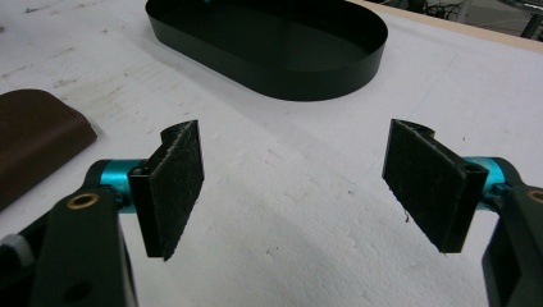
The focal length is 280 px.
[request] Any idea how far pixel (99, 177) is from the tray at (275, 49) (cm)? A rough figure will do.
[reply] About 26 cm
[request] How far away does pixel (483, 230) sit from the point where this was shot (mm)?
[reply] About 153 mm
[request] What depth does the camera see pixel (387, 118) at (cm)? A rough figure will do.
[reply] About 22 cm
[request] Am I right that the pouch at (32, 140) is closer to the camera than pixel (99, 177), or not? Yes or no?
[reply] No
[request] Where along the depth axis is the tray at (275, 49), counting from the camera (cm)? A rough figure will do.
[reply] About 30 cm
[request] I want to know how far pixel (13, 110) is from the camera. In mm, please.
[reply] About 205 mm
